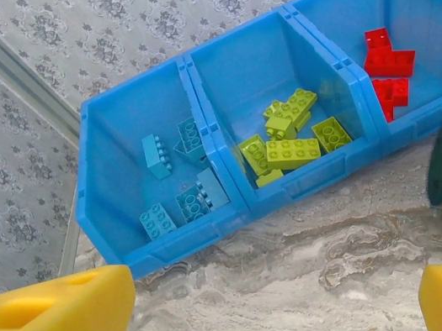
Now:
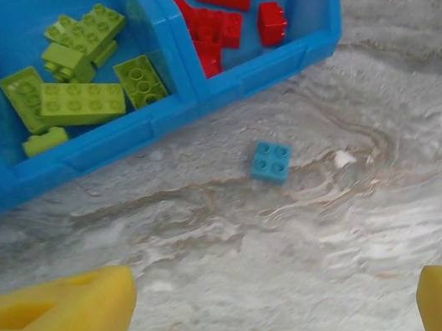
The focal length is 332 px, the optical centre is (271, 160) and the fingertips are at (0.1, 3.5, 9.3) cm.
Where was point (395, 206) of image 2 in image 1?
out of view
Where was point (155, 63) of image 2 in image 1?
[341, 121]
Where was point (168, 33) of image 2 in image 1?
[359, 90]
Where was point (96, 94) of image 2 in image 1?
[300, 146]
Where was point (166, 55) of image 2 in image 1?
[357, 106]
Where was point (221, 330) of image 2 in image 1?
out of view
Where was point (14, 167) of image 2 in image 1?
[255, 191]
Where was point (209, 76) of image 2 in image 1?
[388, 121]
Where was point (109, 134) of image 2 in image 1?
[313, 168]
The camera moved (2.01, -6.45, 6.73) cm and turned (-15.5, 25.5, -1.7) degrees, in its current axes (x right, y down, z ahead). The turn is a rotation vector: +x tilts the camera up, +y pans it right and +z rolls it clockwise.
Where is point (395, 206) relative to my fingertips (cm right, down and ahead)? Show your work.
Match in image 1: out of view, so can't triangulate
Depth: about 31.6 cm
Right of the camera = (x - centre x) * depth / focal length = (395 - 271) * 31.6 / 332 = 11.8 cm
Down from the camera = (y - centre y) * depth / focal length = (206 - 160) * 31.6 / 332 = 4.4 cm
Offset = (right, down, depth) - fingertips = (11.8, 4.4, 31.6) - (0.1, 3.5, 9.3) = (11.7, 0.9, 22.3) cm
Is that point where the fingertips would close? no
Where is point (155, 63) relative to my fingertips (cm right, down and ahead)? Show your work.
Match in image 1: (341, 121)
Lens distortion: small
Corrected for the turn = (341, 121) rotated by (15.5, -25.5, 1.7) degrees = (192, 22)
Shift in y = 22 - 63 = -41 px
Pixels from centre = 22 - 160 = -138 px
Depth = (focal length * move down - pixels from centre * move ahead) / shift = (332 * (-6.45) - (-138) * 6.73) / (-41) = (-2141.4 - (-928.74)) / (-41) = -1212.66 / (-41) = 29.6 cm
Right of the camera = (x - centre x) * depth / focal length = (155 - 271) * 29.6 / 332 = -10.3 cm
Down from the camera = (y - centre y) * depth / focal length = (63 - 160) * 29.6 / 332 = -8.6 cm
Offset = (right, down, depth) - fingertips = (-10.3, -8.6, 29.6) - (0.1, 3.5, 9.3) = (-10.4, -12.1, 20.3) cm
Is that point where the fingertips would close? no
